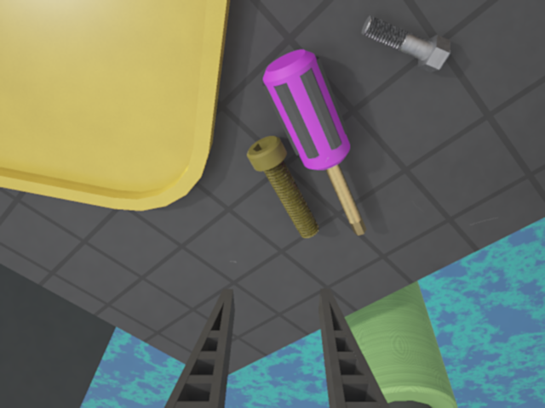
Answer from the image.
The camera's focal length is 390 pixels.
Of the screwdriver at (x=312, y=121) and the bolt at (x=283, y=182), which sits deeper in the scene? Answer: the bolt
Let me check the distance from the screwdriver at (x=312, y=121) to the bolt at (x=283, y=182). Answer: 4.3 centimetres
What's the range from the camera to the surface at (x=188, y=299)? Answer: 28.4 centimetres
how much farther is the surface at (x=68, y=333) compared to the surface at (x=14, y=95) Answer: 43.5 centimetres
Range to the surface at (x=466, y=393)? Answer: 205.1 centimetres
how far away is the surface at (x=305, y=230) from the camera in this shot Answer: 21.8 centimetres
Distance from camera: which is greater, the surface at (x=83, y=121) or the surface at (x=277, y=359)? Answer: the surface at (x=277, y=359)
